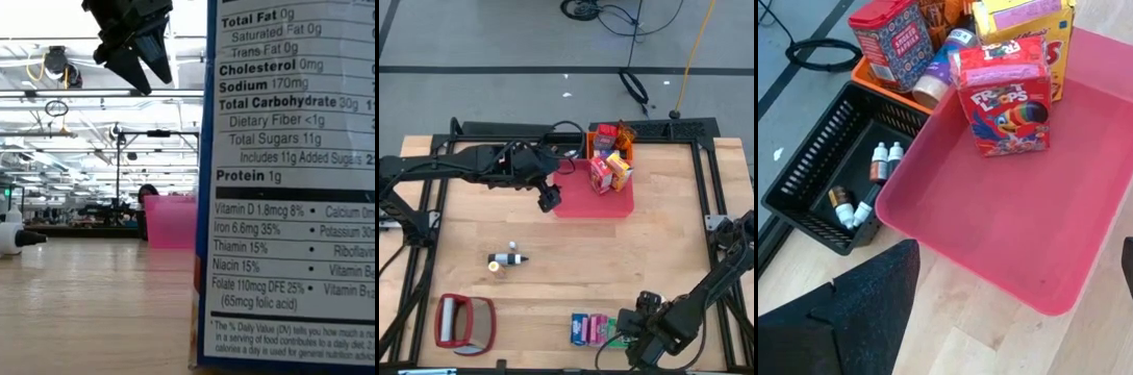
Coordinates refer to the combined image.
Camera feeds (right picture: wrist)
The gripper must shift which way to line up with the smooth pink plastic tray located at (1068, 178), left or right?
Right.

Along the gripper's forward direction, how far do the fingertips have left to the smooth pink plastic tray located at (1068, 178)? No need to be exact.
About 24 cm along the axis.

